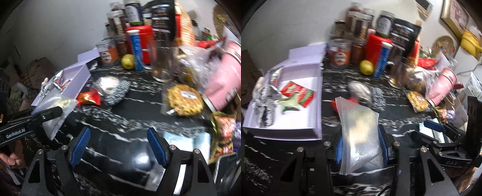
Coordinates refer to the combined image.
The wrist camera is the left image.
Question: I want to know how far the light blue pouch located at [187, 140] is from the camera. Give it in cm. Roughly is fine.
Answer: The camera is 13 centimeters from the light blue pouch located at [187, 140].

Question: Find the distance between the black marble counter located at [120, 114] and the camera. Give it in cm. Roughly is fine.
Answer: It's about 22 centimeters away.

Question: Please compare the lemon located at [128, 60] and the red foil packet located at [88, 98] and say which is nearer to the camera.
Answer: That would be the red foil packet.

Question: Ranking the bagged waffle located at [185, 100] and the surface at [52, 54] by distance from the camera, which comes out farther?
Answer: Farther: the surface at [52, 54]

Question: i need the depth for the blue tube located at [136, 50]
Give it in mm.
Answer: Somewhere near 244 millimeters.

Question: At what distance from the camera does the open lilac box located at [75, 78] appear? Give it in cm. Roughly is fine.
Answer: About 29 centimeters from the camera.

